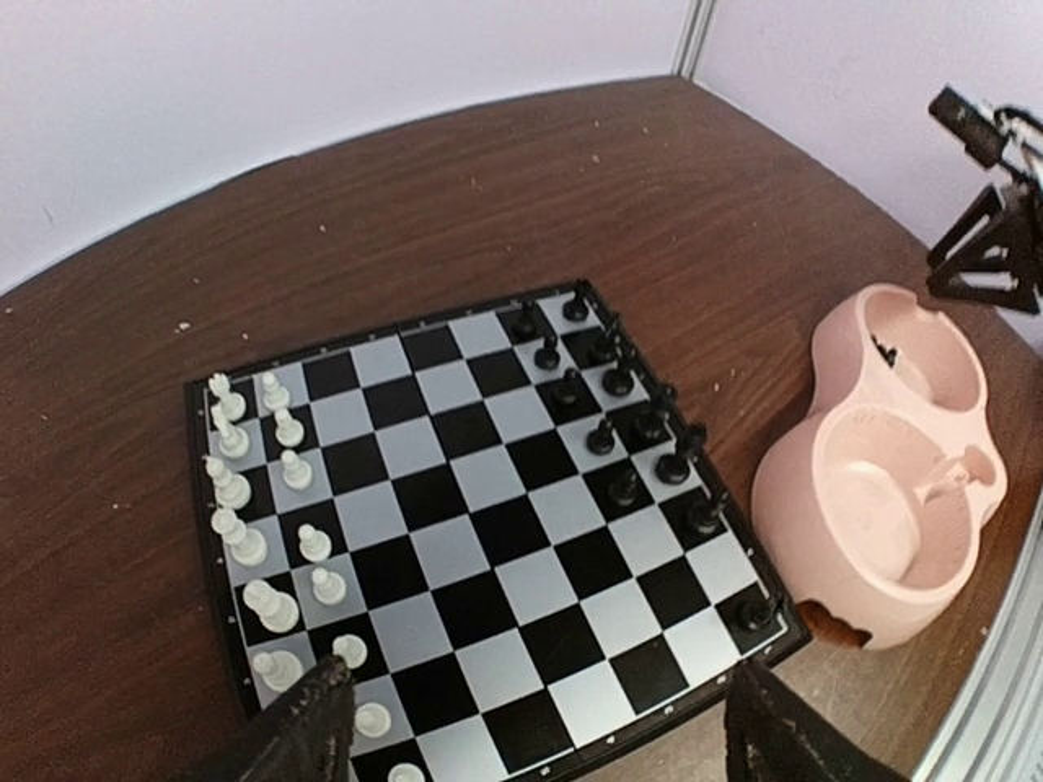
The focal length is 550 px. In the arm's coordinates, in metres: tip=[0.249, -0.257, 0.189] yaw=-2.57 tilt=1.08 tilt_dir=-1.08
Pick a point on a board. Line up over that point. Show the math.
Board: at (545, 626)
Spot straight below the gripper: (494, 731)
Gap right in the picture ≈ 0.022 m
Gap up in the picture ≈ 0.051 m
Picture right, in the arm's axes = (cos(yaw), sin(yaw)) = (cos(-2.57), sin(-2.57)) = (-0.841, -0.541)
Picture up, in the arm's axes = (-sin(yaw), cos(yaw)) = (0.541, -0.841)
Move = gap right × picture right + gap up × picture up = 0.022 × (-0.841, -0.541) + 0.051 × (0.541, -0.841) = (0.009, -0.055) m
Target = tip + move = (0.249, -0.257) + (0.009, -0.055) = (0.258, -0.312) m
Length of the move = √(0.009² + (-0.055)²) = 0.056 m
Already lined up (within 0.02 m)? 0.056 ≥ 0.02, so no
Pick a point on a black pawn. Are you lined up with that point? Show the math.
Black pawn: at (548, 357)
Spot straight below the gripper: (494, 731)
Gap right in the picture ≈ 0.023 m
Gap up in the picture ≈ 0.209 m
Picture right, in the arm's axes = (cos(yaw), sin(yaw)) = (cos(-2.57), sin(-2.57)) = (-0.841, -0.541)
Picture up, in the arm's axes = (-sin(yaw), cos(yaw)) = (0.541, -0.841)
Move = gap right × picture right + gap up × picture up = 0.023 × (-0.841, -0.541) + 0.209 × (0.541, -0.841) = (0.094, -0.188) m
Target = tip + move = (0.249, -0.257) + (0.094, -0.188) = (0.343, -0.445) m
Length of the move = √(0.094² + (-0.188)²) = 0.210 m
Lined up (within 0.02 m)? 0.210 ≥ 0.02, so no
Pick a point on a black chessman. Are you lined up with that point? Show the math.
Black chessman: at (672, 465)
Spot straight below the gripper: (494, 731)
Gap right in the picture ≈ 0.091 m
Gap up in the picture ≈ 0.139 m
Picture right, in the arm's axes = (cos(yaw), sin(yaw)) = (cos(-2.57), sin(-2.57)) = (-0.841, -0.541)
Picture up, in the arm's axes = (-sin(yaw), cos(yaw)) = (0.541, -0.841)
Move = gap right × picture right + gap up × picture up = 0.091 × (-0.841, -0.541) + 0.139 × (0.541, -0.841) = (-0.001, -0.166) m
Target = tip + move = (0.249, -0.257) + (-0.001, -0.166) = (0.248, -0.423) m
Length of the move = √((-0.001)² + (-0.166)²) = 0.166 m
Lined up (within 0.02 m)? 0.166 ≥ 0.02, so no
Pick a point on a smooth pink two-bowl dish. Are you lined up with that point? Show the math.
Smooth pink two-bowl dish: at (877, 492)
Spot straight below the gripper: (494, 731)
Gap right in the picture ≈ 0.251 m
Gap up in the picture ≈ 0.133 m
Picture right, in the arm's axes = (cos(yaw), sin(yaw)) = (cos(-2.57), sin(-2.57)) = (-0.841, -0.541)
Picture up, in the arm's axes = (-sin(yaw), cos(yaw)) = (0.541, -0.841)
Move = gap right × picture right + gap up × picture up = 0.251 × (-0.841, -0.541) + 0.133 × (0.541, -0.841) = (-0.139, -0.248) m
Target = tip + move = (0.249, -0.257) + (-0.139, -0.248) = (0.110, -0.505) m
Length of the move = √((-0.139)² + (-0.248)²) = 0.284 m
Lined up (within 0.02 m)? 0.284 ≥ 0.02, so no
